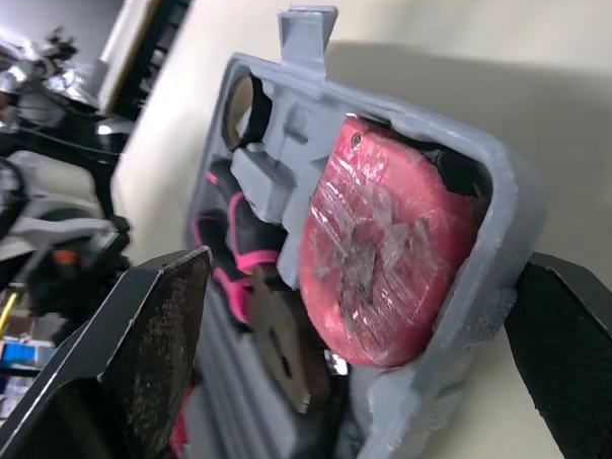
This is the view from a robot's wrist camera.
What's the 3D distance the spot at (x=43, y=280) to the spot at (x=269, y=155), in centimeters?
19.1 cm

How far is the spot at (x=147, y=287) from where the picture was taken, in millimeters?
68 mm

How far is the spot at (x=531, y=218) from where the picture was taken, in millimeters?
69 mm

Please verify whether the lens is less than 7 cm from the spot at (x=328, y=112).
no

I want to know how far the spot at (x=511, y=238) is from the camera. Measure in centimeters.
6.8 cm

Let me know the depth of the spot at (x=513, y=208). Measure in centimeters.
6.6 cm

